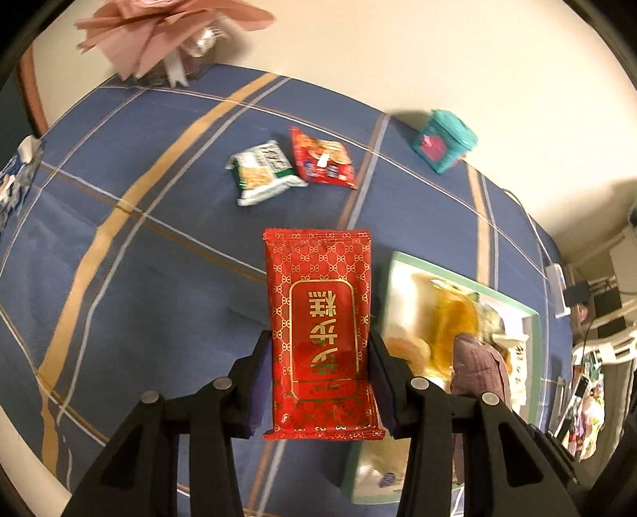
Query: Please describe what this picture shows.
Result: The picture shows a black gripper holding a red and gold packet above a table with a blue striped cloth, on which there are two small snack packets, a teal container and a green-rimmed tray of assorted items.
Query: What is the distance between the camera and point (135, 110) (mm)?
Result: Estimated at 263 mm.
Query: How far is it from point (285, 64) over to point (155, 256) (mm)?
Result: Somewhere around 418 mm.
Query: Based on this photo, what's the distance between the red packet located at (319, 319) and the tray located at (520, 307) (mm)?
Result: Looks like 326 mm.
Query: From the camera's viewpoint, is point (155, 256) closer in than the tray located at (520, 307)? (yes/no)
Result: yes
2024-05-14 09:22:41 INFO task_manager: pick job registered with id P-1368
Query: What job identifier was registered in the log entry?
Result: The registered job identifier was P-1368.
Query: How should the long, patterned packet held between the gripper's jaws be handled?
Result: It should be held with gentle, even pressure so that the wrapper is not torn and the contents are not crushed.
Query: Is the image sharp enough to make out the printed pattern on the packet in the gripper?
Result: Yes, the packet is in reasonably clear focus and its printed pattern can be made out.
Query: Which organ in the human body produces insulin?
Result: Insulin is produced by the pancreas.
